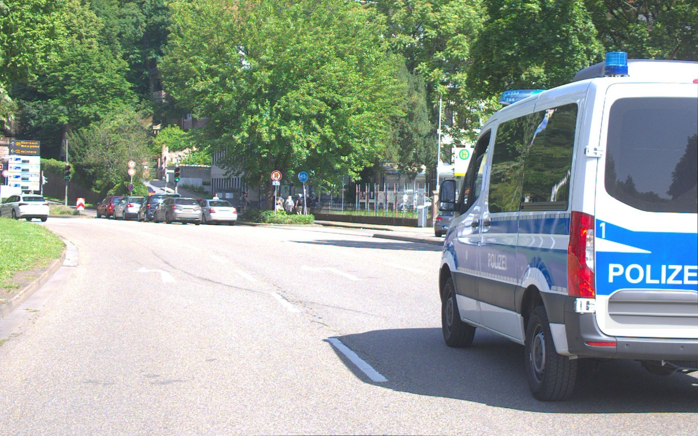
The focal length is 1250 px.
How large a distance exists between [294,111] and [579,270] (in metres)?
63.5

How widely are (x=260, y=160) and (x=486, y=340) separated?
6017 cm

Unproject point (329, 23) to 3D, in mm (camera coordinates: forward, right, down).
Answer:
(72189, -994, -10928)

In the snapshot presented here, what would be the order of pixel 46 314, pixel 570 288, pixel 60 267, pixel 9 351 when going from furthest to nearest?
1. pixel 60 267
2. pixel 46 314
3. pixel 9 351
4. pixel 570 288

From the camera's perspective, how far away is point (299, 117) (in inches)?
2806

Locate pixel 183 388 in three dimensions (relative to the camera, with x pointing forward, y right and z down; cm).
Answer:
(979, -128, 137)

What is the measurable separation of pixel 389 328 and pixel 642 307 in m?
6.28

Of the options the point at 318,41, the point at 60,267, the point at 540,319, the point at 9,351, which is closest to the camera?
the point at 540,319

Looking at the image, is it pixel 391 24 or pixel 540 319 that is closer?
pixel 540 319

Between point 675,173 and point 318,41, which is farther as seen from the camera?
point 318,41

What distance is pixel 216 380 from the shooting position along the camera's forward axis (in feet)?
33.3

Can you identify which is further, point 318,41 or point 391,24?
point 391,24

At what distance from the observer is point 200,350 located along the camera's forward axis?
12045 millimetres

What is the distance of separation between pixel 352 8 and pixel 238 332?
63.5 m

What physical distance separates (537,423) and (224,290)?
11626mm

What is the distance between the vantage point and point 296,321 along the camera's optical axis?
1488cm

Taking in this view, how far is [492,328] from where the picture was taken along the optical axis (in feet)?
36.1

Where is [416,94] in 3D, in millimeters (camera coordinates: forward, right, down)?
(73769, 4109, -7022)

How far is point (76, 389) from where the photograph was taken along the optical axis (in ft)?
31.3

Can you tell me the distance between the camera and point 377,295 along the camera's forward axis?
1851cm

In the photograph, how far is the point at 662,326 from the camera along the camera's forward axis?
26.6ft

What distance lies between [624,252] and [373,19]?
225 feet

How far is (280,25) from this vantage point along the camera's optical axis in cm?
6847
